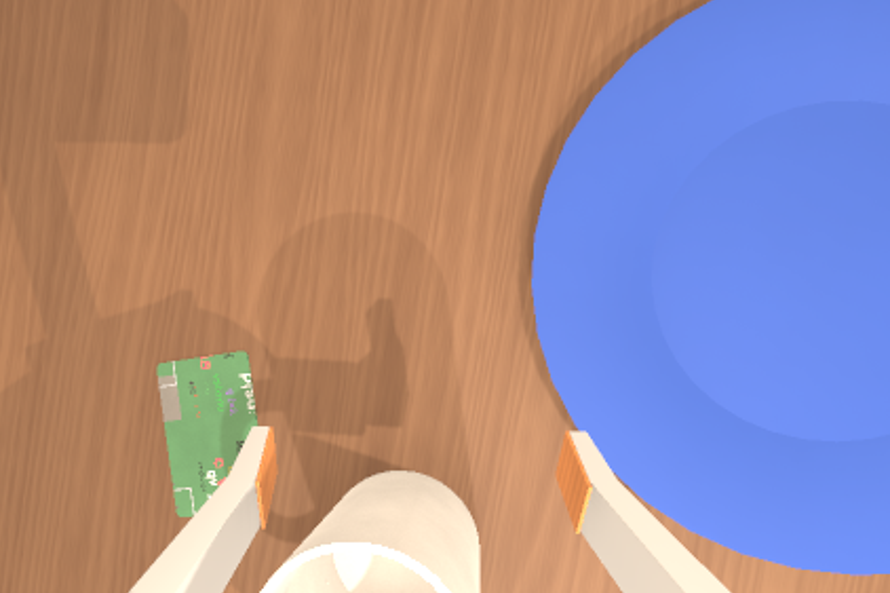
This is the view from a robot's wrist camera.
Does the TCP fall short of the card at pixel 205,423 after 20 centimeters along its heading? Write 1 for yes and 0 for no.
0
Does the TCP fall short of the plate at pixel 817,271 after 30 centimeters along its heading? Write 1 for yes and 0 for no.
0
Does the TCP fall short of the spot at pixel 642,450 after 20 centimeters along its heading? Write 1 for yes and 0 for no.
0
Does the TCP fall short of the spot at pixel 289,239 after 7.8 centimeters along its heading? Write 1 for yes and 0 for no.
1
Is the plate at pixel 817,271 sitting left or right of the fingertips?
Right.
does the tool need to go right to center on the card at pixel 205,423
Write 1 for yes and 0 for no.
0
